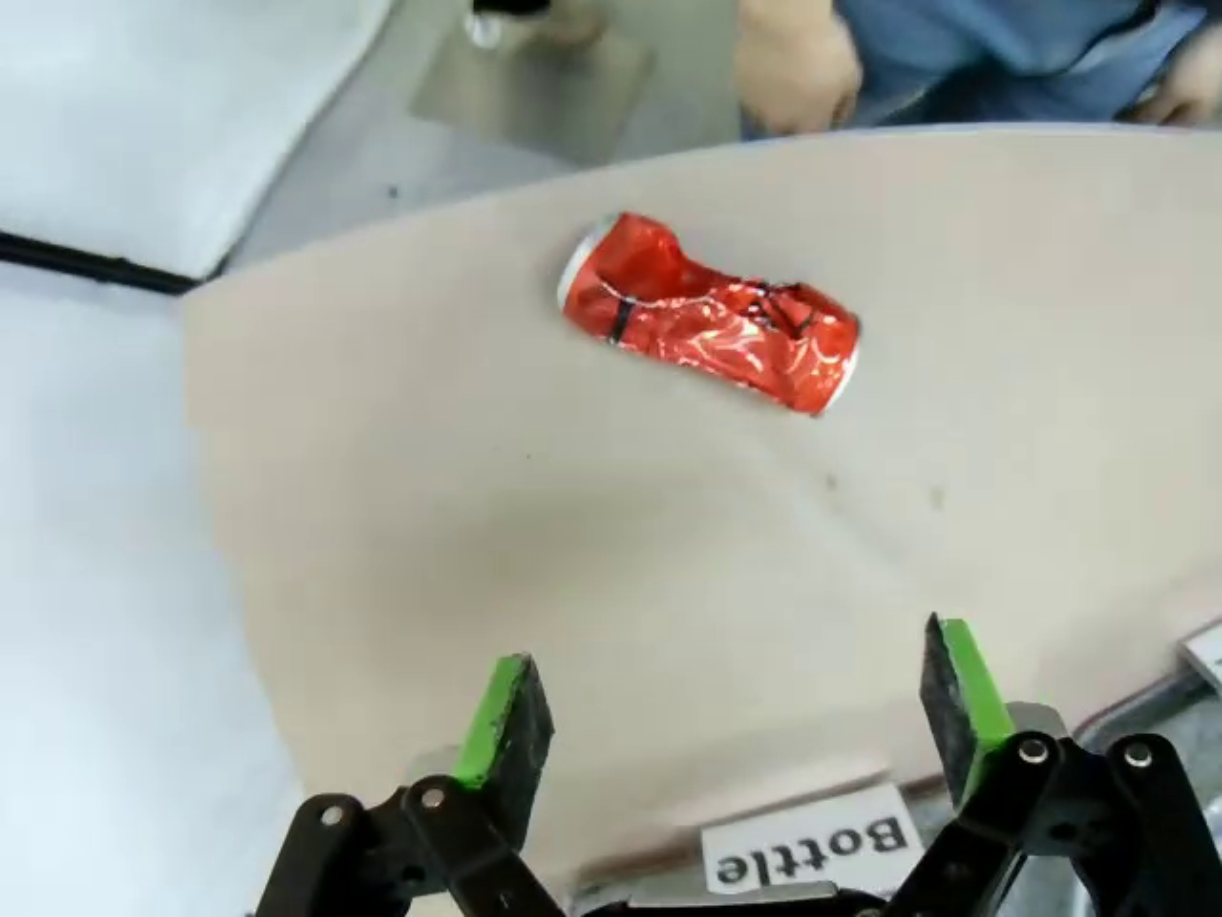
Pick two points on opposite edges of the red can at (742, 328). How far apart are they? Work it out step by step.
True span ~ 12.7 cm
Endpoints: (573, 257), (851, 375)
Apparent span = sqrt((851 - 573)**2 + (375 - 257)**2) = 302 px
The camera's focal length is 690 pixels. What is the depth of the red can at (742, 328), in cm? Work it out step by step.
Depth = focal length * true span / apparent span = 690 * 12.7 / 302 = 29.0 cm
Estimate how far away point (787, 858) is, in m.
0.310
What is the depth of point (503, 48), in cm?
108.8
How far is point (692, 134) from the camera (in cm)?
110.4
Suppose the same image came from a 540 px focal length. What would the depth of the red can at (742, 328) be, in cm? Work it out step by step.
Depth = focal length * true span / apparent span = 540 * 12.7 / 302 = 22.7 cm
